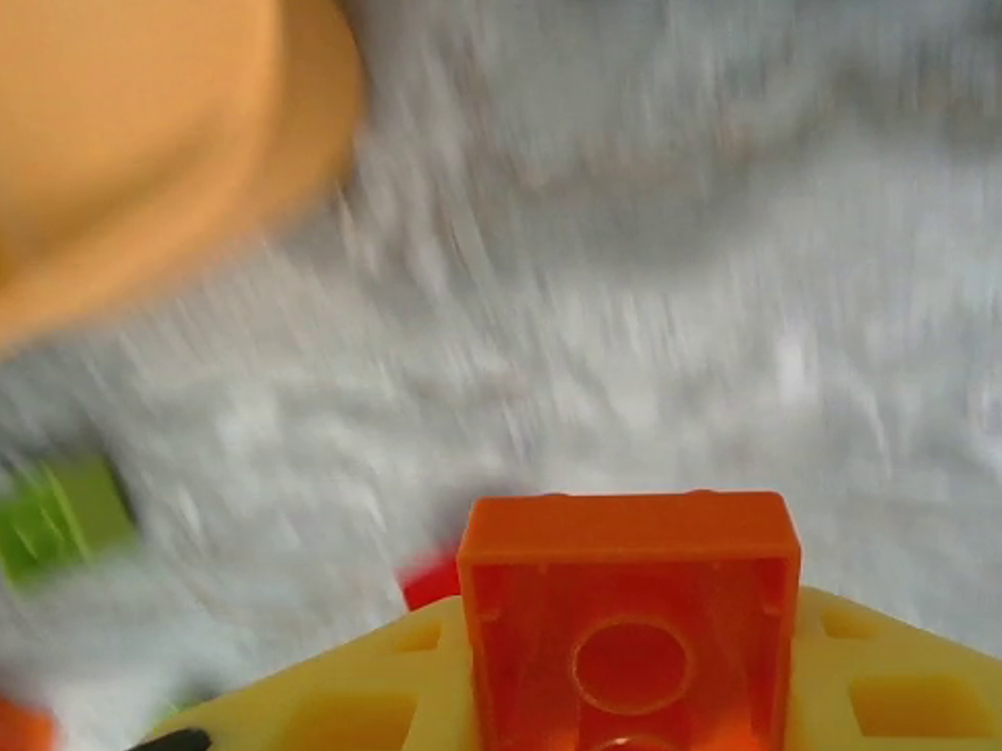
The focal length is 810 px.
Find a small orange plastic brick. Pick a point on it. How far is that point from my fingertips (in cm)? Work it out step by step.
Where the fingertips would meet: at (630, 637), depth ≈ 9.3 cm
Small orange plastic brick: at (629, 619), depth ≈ 7.5 cm
Forward = object depth - fingertip depth = 7.5 - 9.3 = -1.8 cm
Right of the fingertips ≈ 0.0 cm
Down from the fingertips ≈ -0.9 cm
Total distance = √(forward² + right² + down²) = √((-1.8)² + 0.0² + (-0.9)²) = 2.0 cm
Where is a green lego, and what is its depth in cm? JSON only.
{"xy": [63, 515], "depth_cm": 24.9}
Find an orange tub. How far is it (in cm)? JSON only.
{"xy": [158, 65], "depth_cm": 25.1}
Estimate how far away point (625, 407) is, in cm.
23.3
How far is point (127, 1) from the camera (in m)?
0.25
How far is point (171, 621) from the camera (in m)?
0.27
